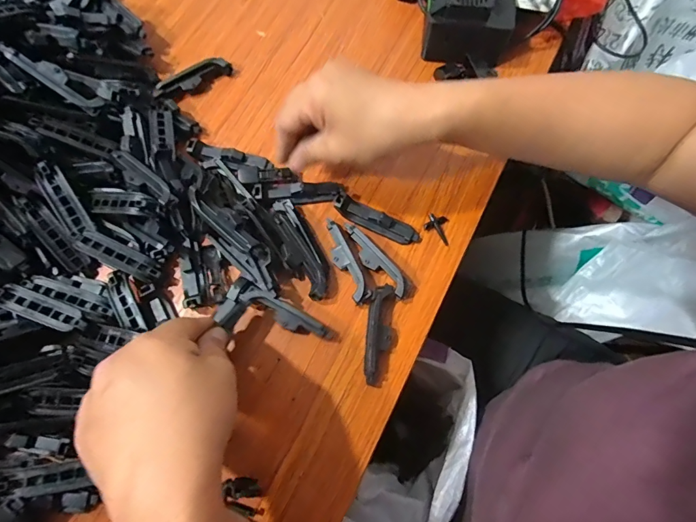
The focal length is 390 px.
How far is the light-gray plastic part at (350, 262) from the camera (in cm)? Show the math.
Opposite edges: (326, 220), (366, 299)
True size ≈ 7.1 cm
Size in the image = √((366 - 326)² + (299 - 220)²) = 89 px
Depth = focal length · true size / size in the image = 390 · 7.1 / 89 = 31.1 cm
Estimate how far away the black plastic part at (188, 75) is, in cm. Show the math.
Opposite edges: (156, 98), (228, 61)
True size ≈ 7.6 cm
Size in the image = √((228 - 156)² + (98 - 61)²) = 81 px
Depth = focal length · true size / size in the image = 390 · 7.6 / 81 = 36.6 cm
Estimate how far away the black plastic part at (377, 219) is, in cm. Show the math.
Opposite edges: (336, 201), (419, 241)
True size ≈ 7.8 cm
Size in the image = √((419 - 336)² + (241 - 201)²) = 92 px
Depth = focal length · true size / size in the image = 390 · 7.8 / 92 = 33.1 cm
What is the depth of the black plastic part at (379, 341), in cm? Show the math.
Opposite edges: (383, 285), (372, 386)
True size ≈ 7.7 cm
Size in the image = √((383 - 372)² + (386 - 285)²) = 102 px
Depth = focal length · true size / size in the image = 390 · 7.7 / 102 = 29.4 cm
